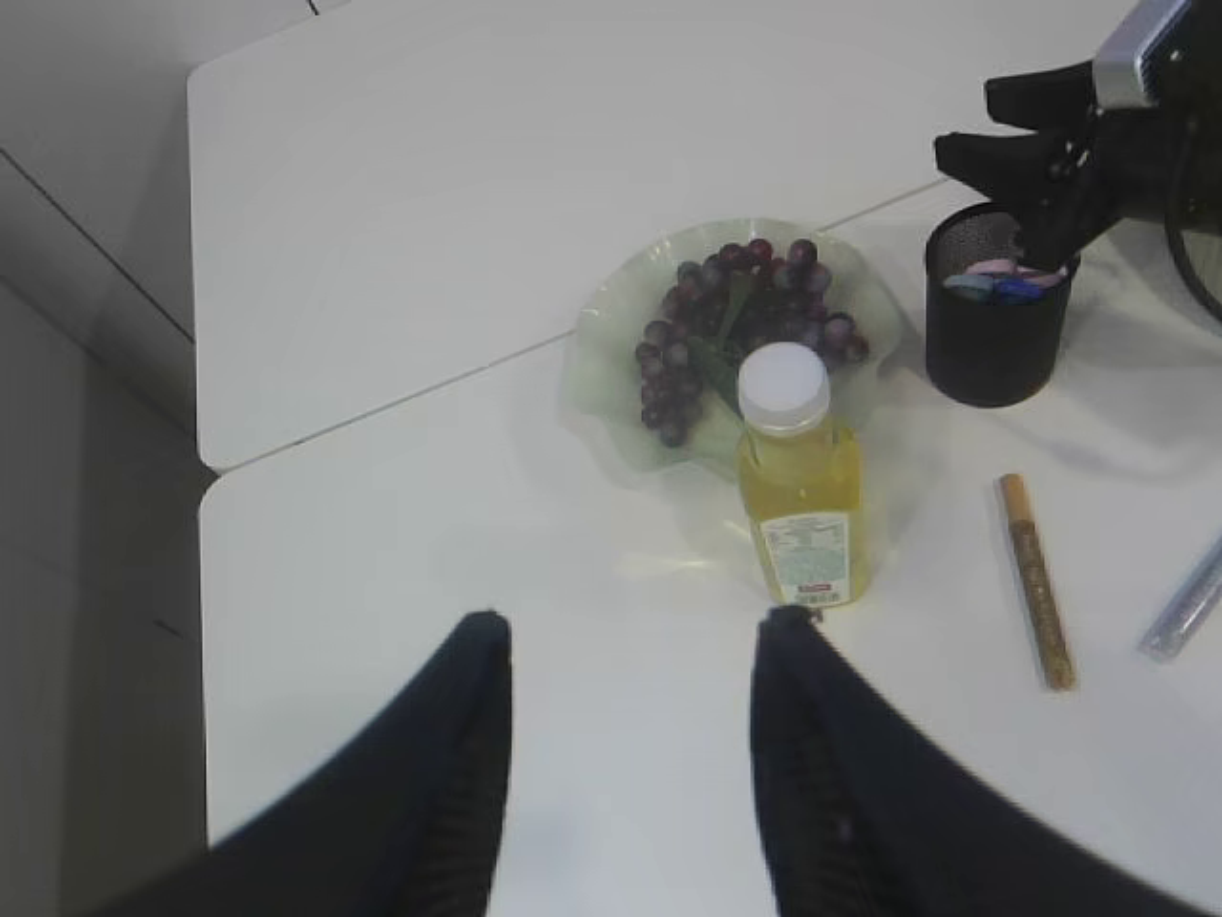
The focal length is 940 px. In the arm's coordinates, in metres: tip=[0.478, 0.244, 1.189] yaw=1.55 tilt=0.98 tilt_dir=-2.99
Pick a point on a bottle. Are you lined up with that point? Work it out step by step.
Bottle: pixel (799, 457)
Spot straight below the gripper: below the image
Gap right in the image ~ 0.019 m
Gap up in the image ~ 0.190 m
Image right, in the arm's axes = (cos(yaw), sin(yaw)) = (cos(1.55), sin(1.55)) = (0.021, 1.000)
Image up, in the arm's axes = (-sin(yaw), cos(yaw)) = (-1.000, 0.021)
Move = gap right * image right + gap up * image up = 0.019 * (0.021, 1.000) + 0.190 * (-1.000, 0.021) = (-0.190, 0.023) m
New position = tip + move = (0.478, 0.244) + (-0.190, 0.023) = (0.288, 0.267) m
Length of the move = sqrt((-0.190)**2 + 0.023**2) = 0.191 m
Lined up (within 0.02 m)? 0.191 >= 0.02, so no
